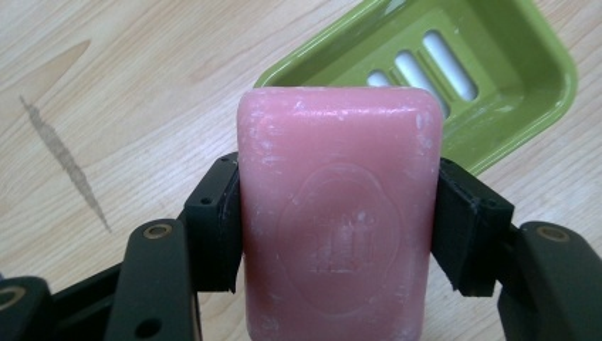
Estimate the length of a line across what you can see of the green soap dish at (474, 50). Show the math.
Actual span ≈ 10.6 cm
Edge pixels: (336, 21), (564, 112)
Span in pixels = sqrt((564 - 336)^2 + (112 - 21)^2) = 245 px
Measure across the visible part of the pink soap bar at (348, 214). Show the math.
Actual span ≈ 4.8 cm
Edge pixels: (243, 214), (432, 214)
Span in pixels = 432 - 243 = 189 px
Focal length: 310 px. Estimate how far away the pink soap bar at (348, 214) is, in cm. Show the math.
Depth = focal length * actual span / span in pixels = 310 * 4.8 / 189 = 7.9 cm
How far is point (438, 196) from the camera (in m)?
0.082
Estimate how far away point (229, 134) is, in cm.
17.3
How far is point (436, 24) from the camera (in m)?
0.157
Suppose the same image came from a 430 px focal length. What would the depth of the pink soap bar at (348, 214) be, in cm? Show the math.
Depth = focal length * actual span / span in pixels = 430 * 4.8 / 189 = 10.9 cm
